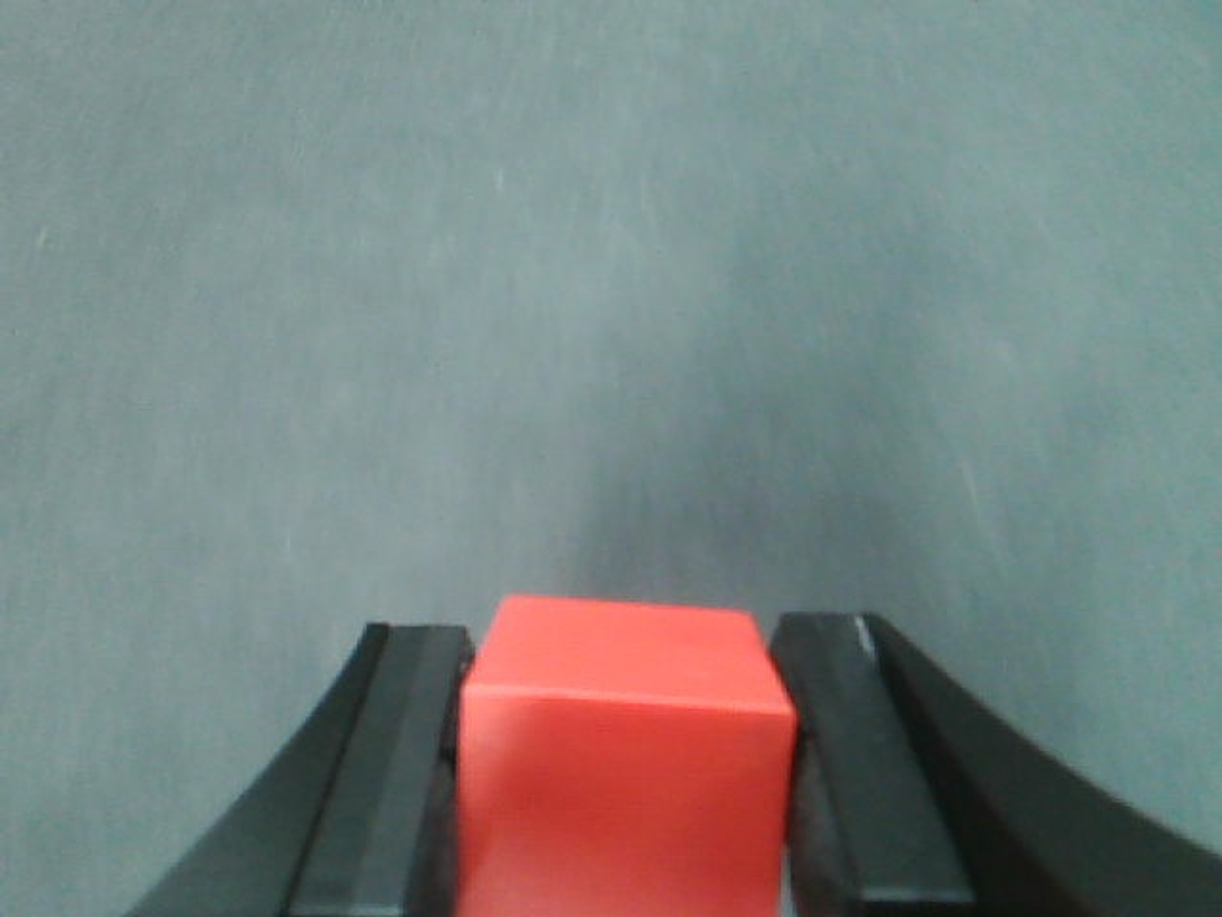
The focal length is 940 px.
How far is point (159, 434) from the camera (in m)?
0.27
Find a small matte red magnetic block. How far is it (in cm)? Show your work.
Pixel: (625, 730)
Endpoints: (459, 756), (789, 759)
Size in pixels = sqrt((789 - 459)^2 + (759 - 756)^2) = 330 px
Real size: about 3.3 cm
Distance from the camera = focal length * real size / size in pixels = 940 * 3.3 / 330 = 9.4 cm
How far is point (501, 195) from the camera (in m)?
0.30
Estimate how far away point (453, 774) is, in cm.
9.3
